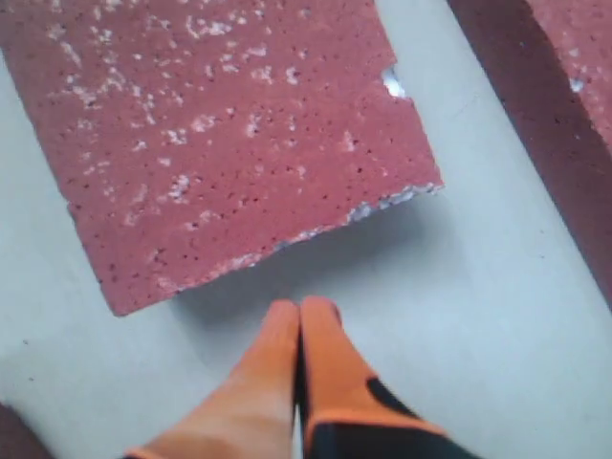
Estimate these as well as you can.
quick check: the brick @ (221, 134) left or right of the tool tip Left
After a 20 mm push forward along its pointing axis, is the end effector still shy of the brick @ (221, 134)? Answer yes or no. Yes
Which vertical adjustment, up or down in the camera picture, aims the jaws straight at the brick @ (221, 134)? Up
